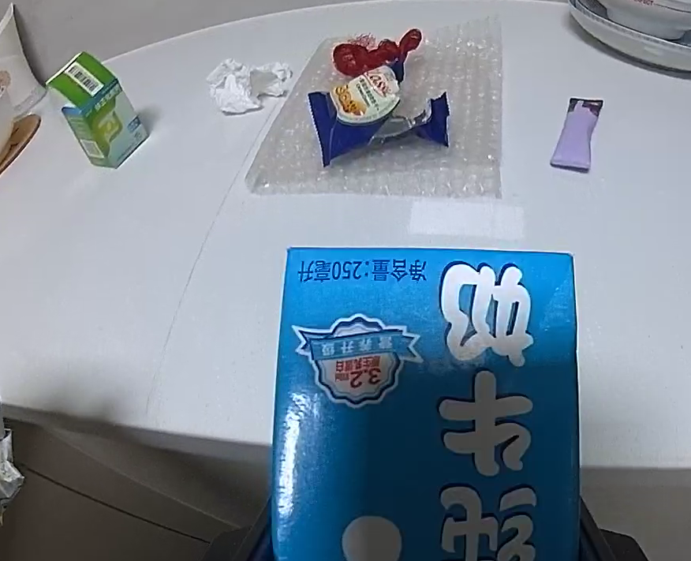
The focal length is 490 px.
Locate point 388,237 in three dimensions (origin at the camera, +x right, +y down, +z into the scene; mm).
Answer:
(25, -25, 287)

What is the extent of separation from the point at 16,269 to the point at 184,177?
0.185 meters

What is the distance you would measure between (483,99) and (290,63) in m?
0.213

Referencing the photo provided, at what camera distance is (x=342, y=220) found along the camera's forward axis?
303mm

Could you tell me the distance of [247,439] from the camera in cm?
22.8

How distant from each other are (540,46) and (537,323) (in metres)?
0.433

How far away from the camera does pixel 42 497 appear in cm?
38.9

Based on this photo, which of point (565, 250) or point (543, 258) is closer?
point (543, 258)

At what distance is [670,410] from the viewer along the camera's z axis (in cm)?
18.8

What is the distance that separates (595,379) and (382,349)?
0.161 m

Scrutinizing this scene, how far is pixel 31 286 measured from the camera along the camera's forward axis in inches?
13.86

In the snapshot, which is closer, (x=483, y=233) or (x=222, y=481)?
(x=483, y=233)

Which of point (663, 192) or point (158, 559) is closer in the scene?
point (663, 192)

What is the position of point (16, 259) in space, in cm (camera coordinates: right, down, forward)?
(-31.2, -3.6, 38.5)

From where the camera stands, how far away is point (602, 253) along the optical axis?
251 mm

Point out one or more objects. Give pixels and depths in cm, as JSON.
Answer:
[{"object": "blue milk carton", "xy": [427, 455], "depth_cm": 8.6}]

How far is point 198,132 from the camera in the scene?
1.377ft

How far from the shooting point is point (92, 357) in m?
0.285
